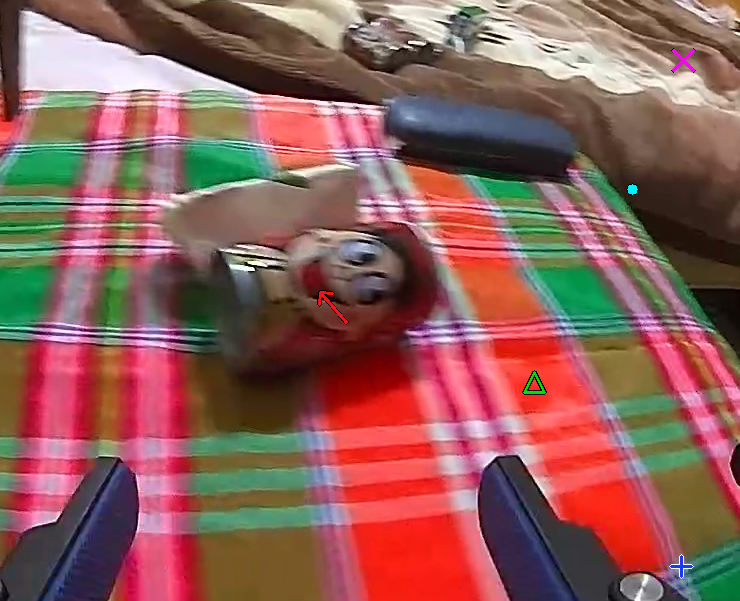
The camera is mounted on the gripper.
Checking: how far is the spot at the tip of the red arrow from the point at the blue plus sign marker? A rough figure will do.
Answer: 18 centimetres.
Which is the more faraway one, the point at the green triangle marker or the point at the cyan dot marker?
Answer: The point at the cyan dot marker.
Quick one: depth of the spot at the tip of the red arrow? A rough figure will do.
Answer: 22 centimetres.
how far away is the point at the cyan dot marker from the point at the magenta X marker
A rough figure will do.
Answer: 61 centimetres.
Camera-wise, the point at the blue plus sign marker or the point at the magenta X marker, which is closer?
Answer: The point at the blue plus sign marker.
